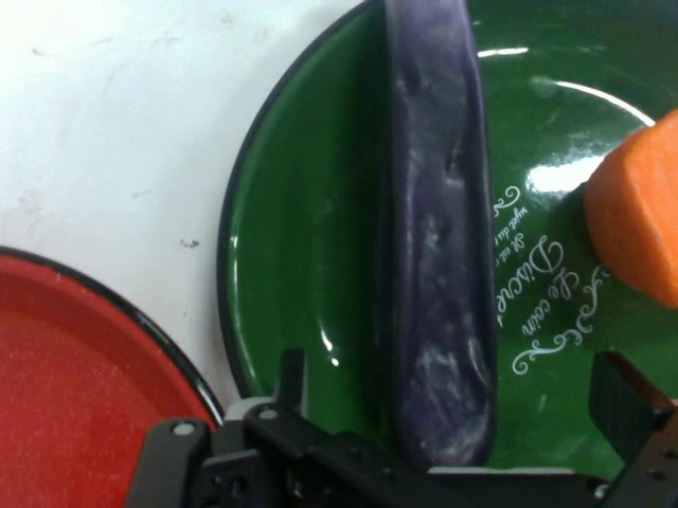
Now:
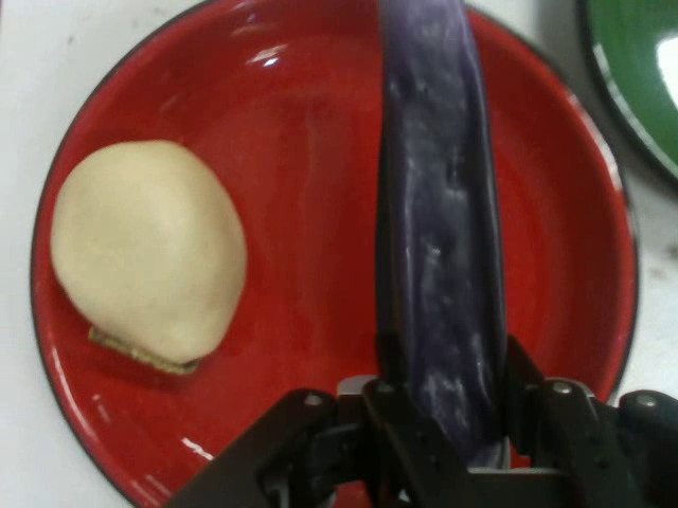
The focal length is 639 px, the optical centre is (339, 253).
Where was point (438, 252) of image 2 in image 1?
moved
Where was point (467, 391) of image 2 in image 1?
moved
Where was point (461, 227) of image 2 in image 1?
moved
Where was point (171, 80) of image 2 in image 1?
out of view
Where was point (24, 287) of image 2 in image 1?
out of view
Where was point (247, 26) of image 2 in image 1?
out of view
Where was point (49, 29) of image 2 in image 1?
out of view
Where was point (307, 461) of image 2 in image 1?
moved
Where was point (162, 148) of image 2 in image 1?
out of view
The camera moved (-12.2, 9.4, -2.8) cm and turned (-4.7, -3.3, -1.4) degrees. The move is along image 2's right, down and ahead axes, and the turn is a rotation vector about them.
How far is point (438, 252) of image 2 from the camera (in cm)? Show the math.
Match in image 1: it moved, so can't triangulate
Depth ≈ 16.5 cm
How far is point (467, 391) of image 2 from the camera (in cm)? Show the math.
Match in image 1: it moved, so can't triangulate
Depth ≈ 16.2 cm
